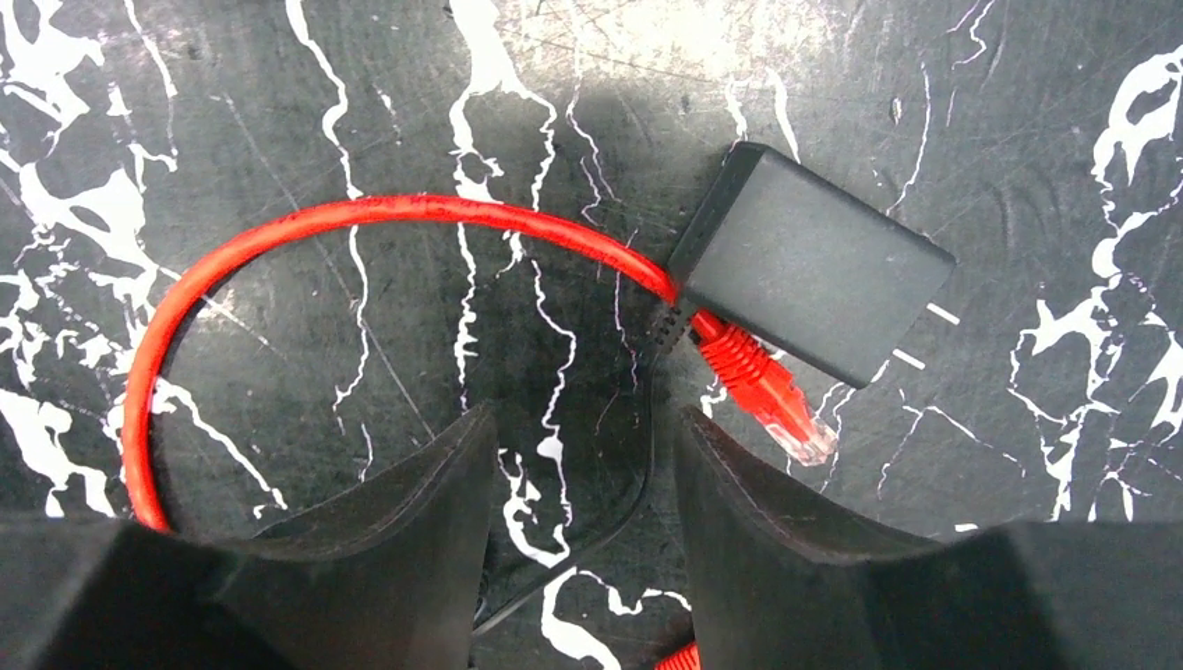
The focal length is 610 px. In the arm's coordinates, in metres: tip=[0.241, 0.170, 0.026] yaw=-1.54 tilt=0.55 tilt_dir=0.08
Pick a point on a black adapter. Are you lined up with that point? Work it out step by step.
Black adapter: pixel (794, 261)
Where the gripper would land: (563, 392)
Gap right in the picture ≈ 0.050 m
Gap up in the picture ≈ 0.040 m
Picture right, in the arm's axes = (cos(yaw), sin(yaw)) = (cos(-1.54), sin(-1.54)) = (0.031, -1.000)
Picture up, in the arm's axes = (-sin(yaw), cos(yaw)) = (1.000, 0.031)
Move = gap right × picture right + gap up × picture up = 0.050 × (0.031, -1.000) + 0.040 × (1.000, 0.031) = (0.042, -0.049) m
Target = tip + move = (0.241, 0.170) + (0.042, -0.049) = (0.283, 0.121) m
Length of the move = √(0.042² + (-0.049)²) = 0.065 m
Lined up (within 0.02 m)? 0.065 ≥ 0.02, so no
